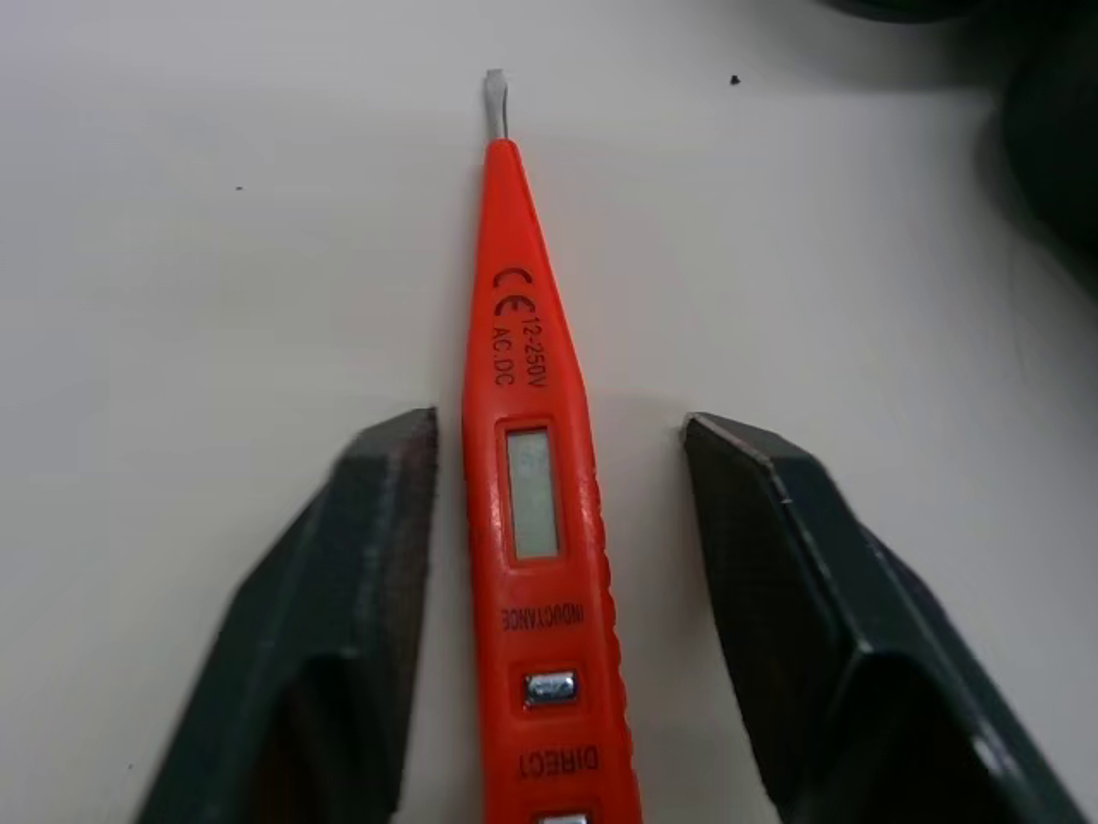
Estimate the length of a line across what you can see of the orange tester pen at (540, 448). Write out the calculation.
Physical size ≈ 1.8 cm
Opposite edges: (463, 453), (591, 445)
Size in the image = √((591 - 463)² + (453 - 445)²) = 128 px
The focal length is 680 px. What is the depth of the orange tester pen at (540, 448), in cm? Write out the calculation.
Distance from the camera = focal length · physical size / size in the image = 680 · 1.8 / 128 = 9.6 cm
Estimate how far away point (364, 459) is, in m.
0.084
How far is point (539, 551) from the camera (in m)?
0.087
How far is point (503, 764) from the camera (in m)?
0.078
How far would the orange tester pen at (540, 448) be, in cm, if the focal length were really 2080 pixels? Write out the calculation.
Distance from the camera = focal length · physical size / size in the image = 2080 · 1.8 / 128 = 29.2 cm
